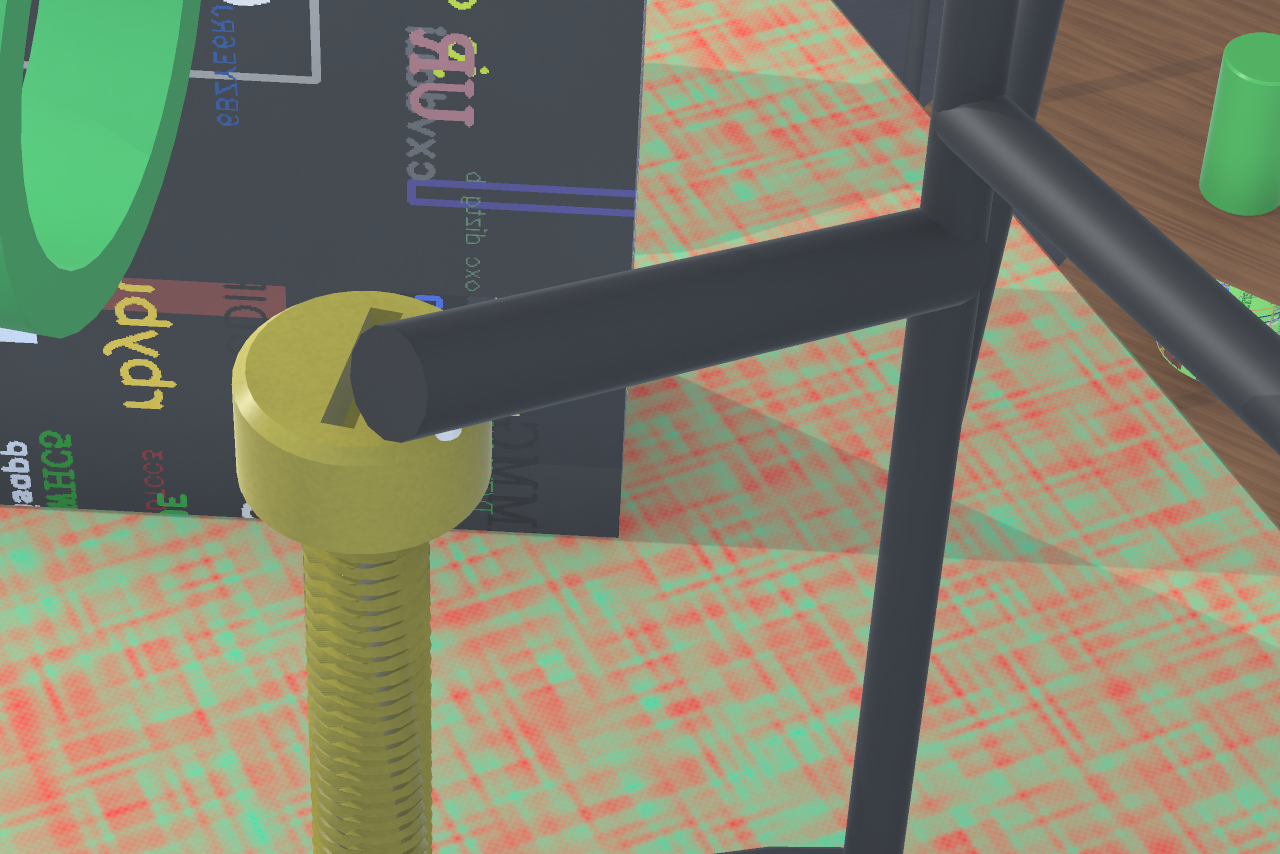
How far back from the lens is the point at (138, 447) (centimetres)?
71.3 centimetres
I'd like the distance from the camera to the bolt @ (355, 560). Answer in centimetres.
42.1 centimetres
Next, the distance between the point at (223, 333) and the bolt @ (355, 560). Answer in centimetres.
27.6 centimetres
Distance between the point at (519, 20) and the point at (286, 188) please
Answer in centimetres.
6.1 centimetres
